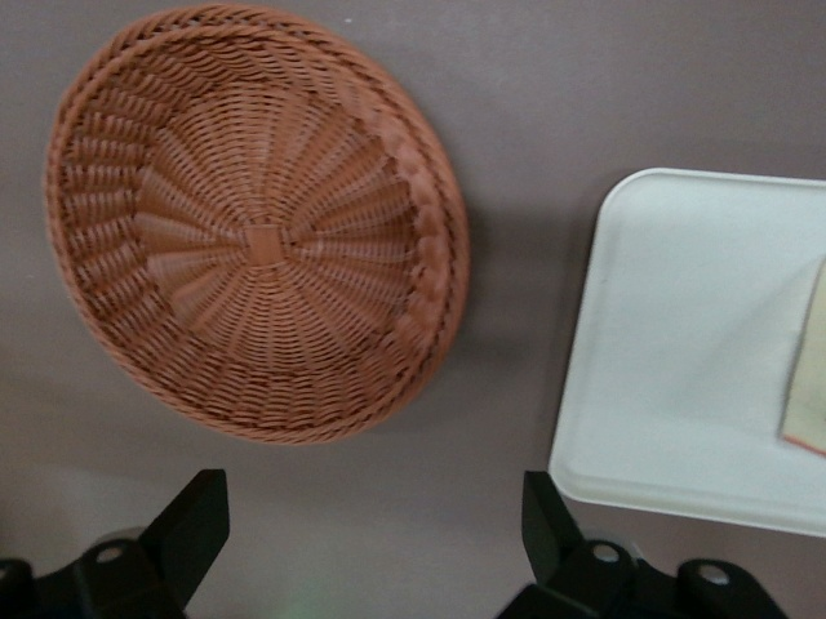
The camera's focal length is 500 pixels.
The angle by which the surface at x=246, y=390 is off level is 52 deg.
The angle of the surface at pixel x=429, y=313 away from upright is 28 deg.
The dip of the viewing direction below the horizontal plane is 68 deg.
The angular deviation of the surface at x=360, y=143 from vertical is 85 deg.
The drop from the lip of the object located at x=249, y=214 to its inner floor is 5 centimeters.
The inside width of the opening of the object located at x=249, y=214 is 27 centimeters.
